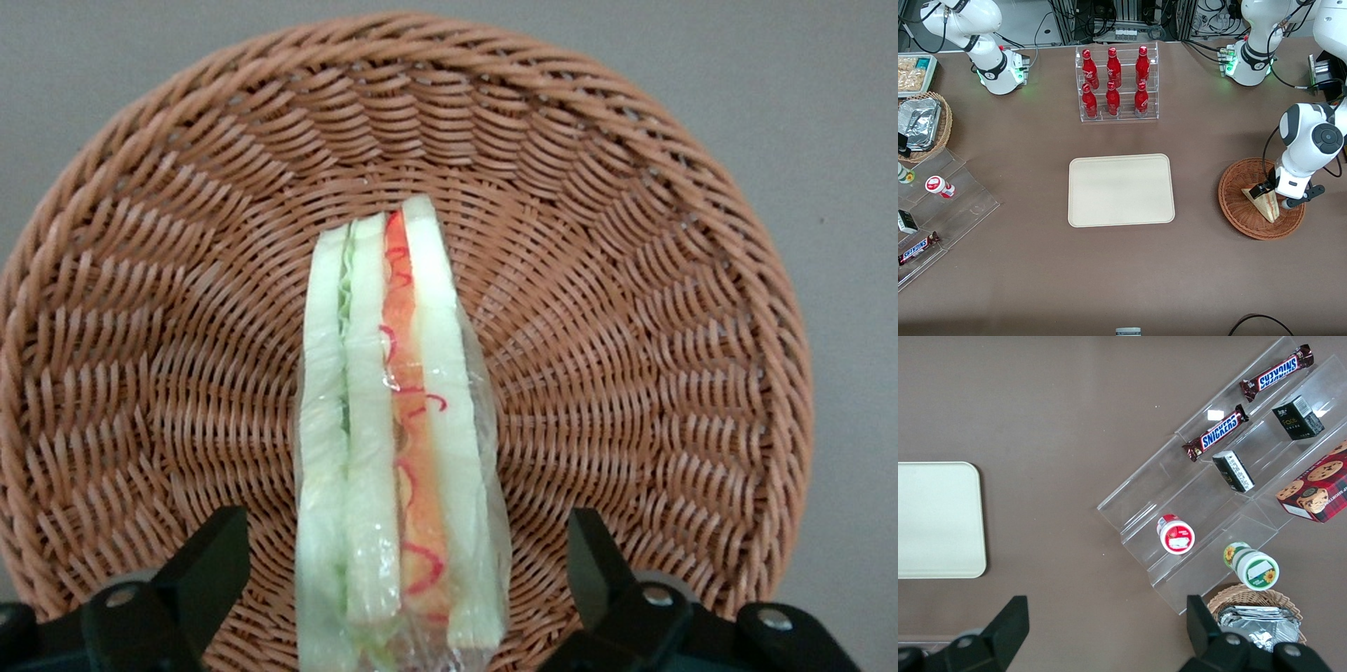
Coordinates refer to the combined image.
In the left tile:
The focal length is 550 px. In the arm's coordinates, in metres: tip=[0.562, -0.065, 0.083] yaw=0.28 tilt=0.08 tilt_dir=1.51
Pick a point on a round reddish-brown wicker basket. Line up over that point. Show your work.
Round reddish-brown wicker basket: pixel (659, 352)
Where the gripper would land: (412, 516)
Offset right in the image ≈ 0.101 m
Offset up in the image ≈ 0.042 m
Image right, in the arm's axes = (cos(yaw), sin(yaw)) = (cos(0.28), sin(0.28)) = (0.961, 0.276)
Image up, in the arm's axes = (-sin(yaw), cos(yaw)) = (-0.276, 0.961)
Move = offset right × image right + offset up × image up = 0.101 × (0.961, 0.276) + 0.042 × (-0.276, 0.961) = (0.085, 0.068) m
Goal = tip + move = (0.562, -0.065) + (0.085, 0.068) = (0.647, 0.003) m
Length of the move = √(0.085² + 0.068²) = 0.109 m
Lined up before moving (within 0.02 m)? 0.109 ≥ 0.02, so no
